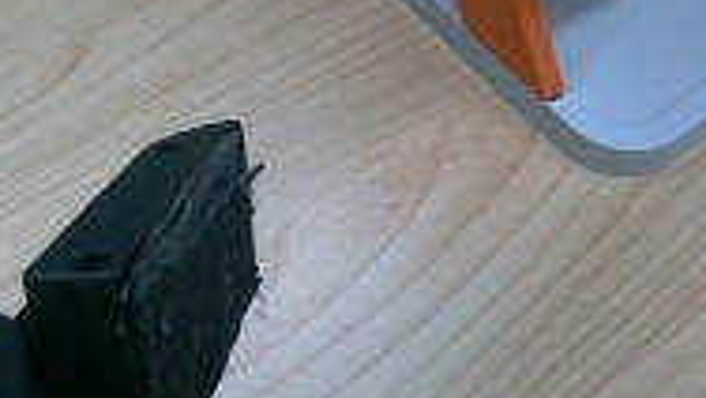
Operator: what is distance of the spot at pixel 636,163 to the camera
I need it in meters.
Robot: About 0.220 m
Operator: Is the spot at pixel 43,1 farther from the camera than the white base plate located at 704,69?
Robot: Yes
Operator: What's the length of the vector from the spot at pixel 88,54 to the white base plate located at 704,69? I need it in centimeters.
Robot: About 19.0 cm
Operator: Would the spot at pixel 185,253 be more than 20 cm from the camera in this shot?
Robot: No
